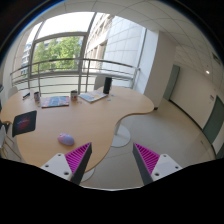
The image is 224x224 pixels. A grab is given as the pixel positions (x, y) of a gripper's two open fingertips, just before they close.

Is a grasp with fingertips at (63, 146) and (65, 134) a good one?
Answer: Yes

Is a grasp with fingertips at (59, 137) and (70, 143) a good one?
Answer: No

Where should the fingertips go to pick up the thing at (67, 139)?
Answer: [[64, 147], [71, 135]]

